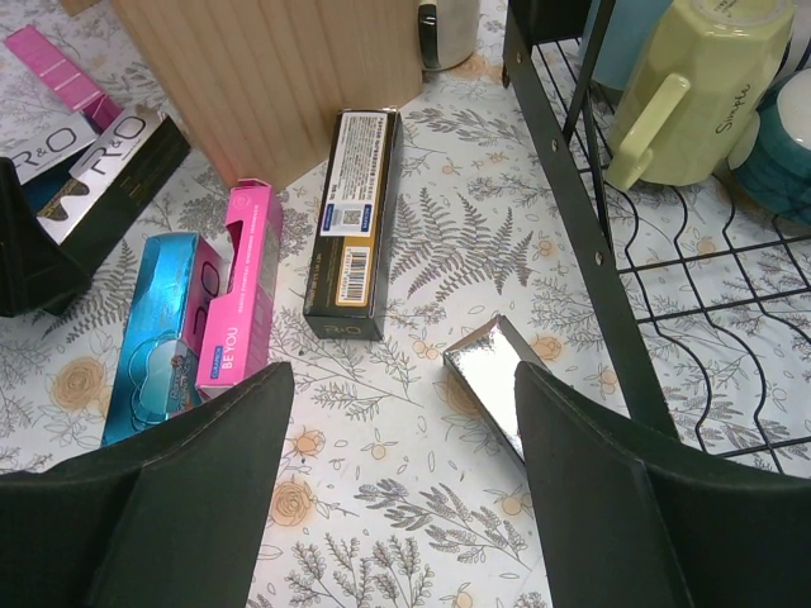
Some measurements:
To extend this photo's scene beyond the gripper, continuing away from the cream mug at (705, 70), should I add canvas on the left or right edge?

left

To slide the cream mug away from the centre of the photo, which side of it should I push, left or right?

left

